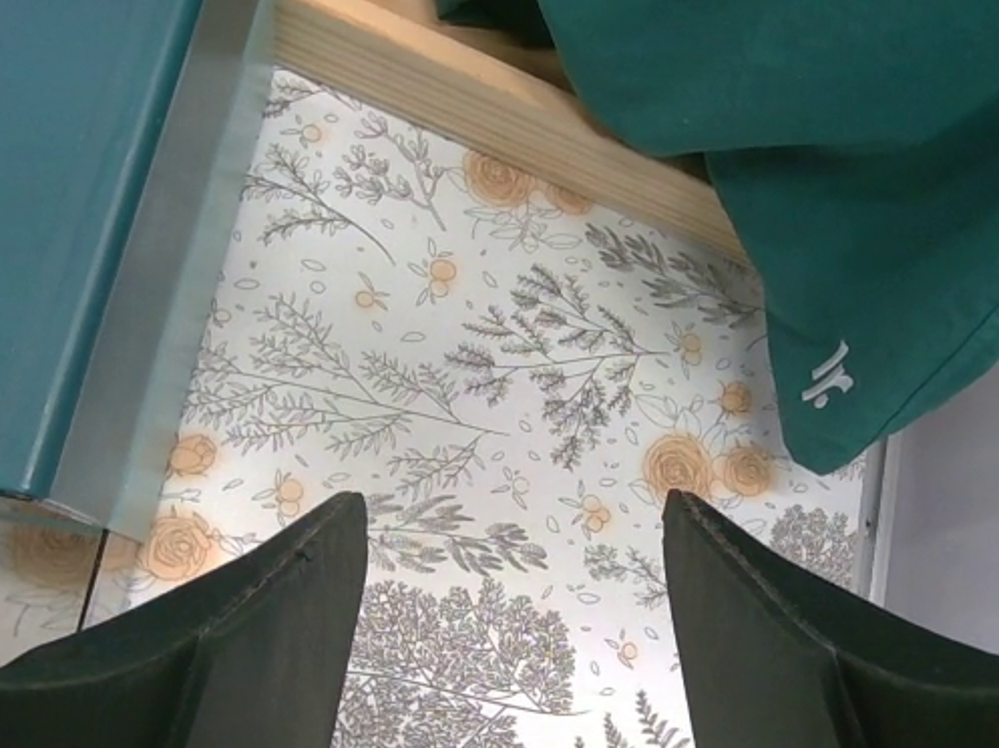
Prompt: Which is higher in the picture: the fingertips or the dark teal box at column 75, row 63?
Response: The dark teal box at column 75, row 63

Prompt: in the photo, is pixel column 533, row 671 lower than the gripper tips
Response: Yes

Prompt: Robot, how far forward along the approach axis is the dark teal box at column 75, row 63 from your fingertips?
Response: Around 0.116 metres

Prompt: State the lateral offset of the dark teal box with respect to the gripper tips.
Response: 0.114 metres to the left

